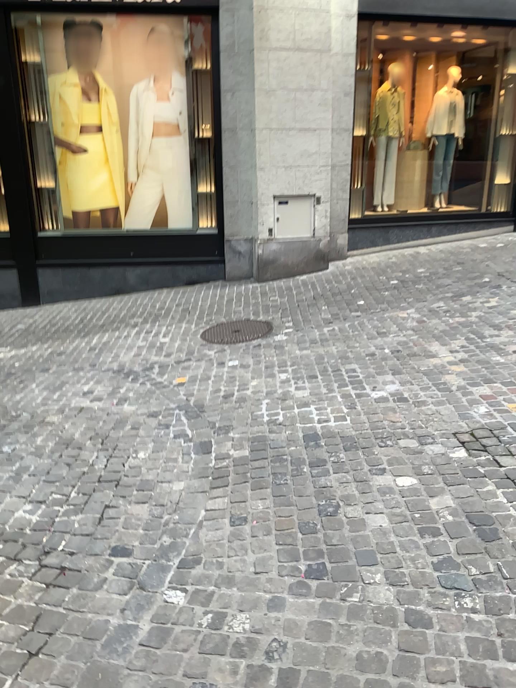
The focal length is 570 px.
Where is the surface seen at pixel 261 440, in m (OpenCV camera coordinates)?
(0.02, 0.60, 3.30)

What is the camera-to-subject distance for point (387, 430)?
325 cm

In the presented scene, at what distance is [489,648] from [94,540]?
1574 millimetres

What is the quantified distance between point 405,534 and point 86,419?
223 centimetres

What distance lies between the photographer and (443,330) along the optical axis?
486 centimetres

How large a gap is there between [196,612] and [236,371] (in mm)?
2560

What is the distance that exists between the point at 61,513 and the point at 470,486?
1.89 meters

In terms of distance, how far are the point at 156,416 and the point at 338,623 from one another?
2091 millimetres

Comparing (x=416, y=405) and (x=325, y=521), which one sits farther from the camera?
(x=416, y=405)

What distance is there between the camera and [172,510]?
2662mm

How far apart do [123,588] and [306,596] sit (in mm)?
690

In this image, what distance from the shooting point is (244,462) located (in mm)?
3078

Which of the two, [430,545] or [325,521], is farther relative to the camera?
[325,521]

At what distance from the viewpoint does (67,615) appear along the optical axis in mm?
2029

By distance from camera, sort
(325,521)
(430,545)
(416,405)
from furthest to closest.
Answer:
(416,405)
(325,521)
(430,545)

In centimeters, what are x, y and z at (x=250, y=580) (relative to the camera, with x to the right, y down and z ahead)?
(-3, 93, 217)

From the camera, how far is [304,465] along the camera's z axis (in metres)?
2.98

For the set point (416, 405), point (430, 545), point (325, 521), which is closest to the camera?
point (430, 545)

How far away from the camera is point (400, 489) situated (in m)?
2.66

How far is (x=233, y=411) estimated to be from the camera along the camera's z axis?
12.3ft

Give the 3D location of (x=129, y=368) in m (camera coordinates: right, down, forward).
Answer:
(-1.06, 0.26, 4.74)

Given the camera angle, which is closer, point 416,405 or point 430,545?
point 430,545

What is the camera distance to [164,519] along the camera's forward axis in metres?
2.60
